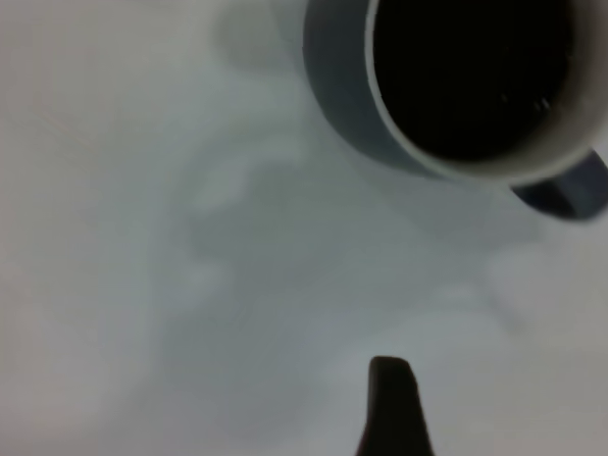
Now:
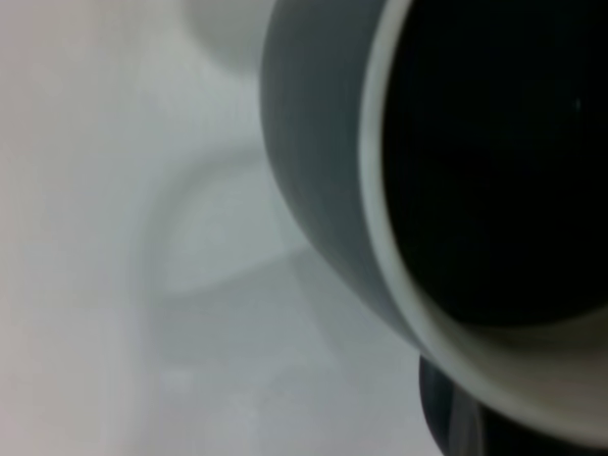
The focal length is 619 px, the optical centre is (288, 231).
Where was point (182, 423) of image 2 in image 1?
out of view
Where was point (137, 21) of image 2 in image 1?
out of view
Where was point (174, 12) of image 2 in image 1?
out of view
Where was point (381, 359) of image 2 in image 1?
out of view
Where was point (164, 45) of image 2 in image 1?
out of view
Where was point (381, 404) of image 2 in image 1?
out of view
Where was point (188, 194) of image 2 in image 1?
out of view
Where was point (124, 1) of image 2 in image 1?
out of view
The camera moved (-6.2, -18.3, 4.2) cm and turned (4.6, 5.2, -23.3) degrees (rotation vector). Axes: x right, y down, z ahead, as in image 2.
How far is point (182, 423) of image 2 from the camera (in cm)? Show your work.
In image 1: out of view, so can't triangulate
Estimated depth ≈ 19.0 cm
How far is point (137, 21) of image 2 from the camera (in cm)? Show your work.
In image 1: out of view, so can't triangulate
Estimated depth ≈ 15.9 cm
